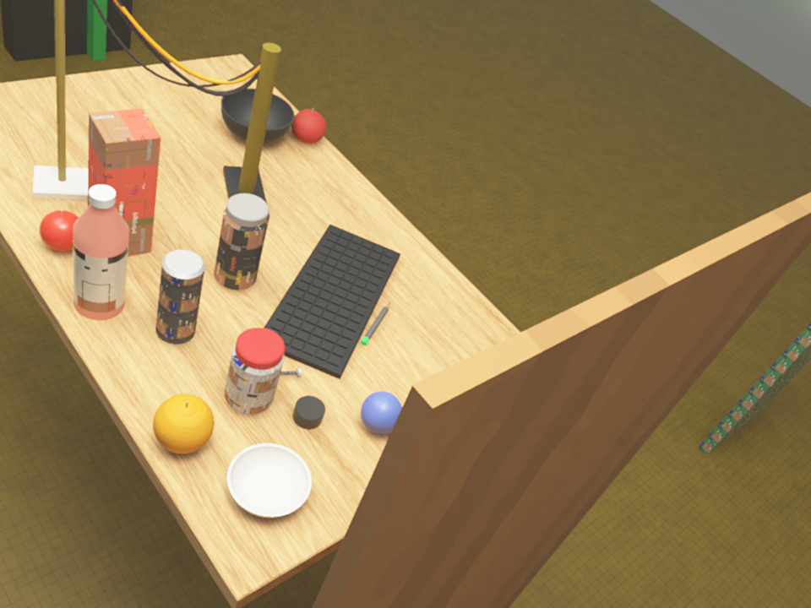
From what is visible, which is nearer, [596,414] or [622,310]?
[622,310]

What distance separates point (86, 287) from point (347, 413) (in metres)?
0.380

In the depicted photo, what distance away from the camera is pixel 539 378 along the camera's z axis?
590 mm

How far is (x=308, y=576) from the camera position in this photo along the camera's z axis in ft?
6.058

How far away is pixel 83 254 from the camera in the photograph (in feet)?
3.289

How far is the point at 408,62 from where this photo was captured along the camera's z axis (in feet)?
12.370

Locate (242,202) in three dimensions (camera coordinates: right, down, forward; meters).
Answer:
(-0.227, -0.142, 1.118)

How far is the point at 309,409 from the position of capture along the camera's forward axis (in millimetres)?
1047

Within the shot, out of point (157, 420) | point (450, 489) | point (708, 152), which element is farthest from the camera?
point (708, 152)

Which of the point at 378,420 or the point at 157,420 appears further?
the point at 378,420

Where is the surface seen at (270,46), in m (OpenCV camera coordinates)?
(-0.197, -0.375, 1.167)

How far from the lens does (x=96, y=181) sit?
3.585ft

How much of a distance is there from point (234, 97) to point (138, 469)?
95.1 centimetres

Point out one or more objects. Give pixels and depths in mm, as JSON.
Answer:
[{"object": "keyboard", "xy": [332, 300], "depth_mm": 1210}, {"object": "box", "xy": [127, 169], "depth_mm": 1065}]

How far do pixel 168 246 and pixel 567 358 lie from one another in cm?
79.3

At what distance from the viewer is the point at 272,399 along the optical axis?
3.431 feet

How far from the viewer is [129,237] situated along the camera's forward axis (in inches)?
45.39

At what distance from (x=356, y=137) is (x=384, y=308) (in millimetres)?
2077
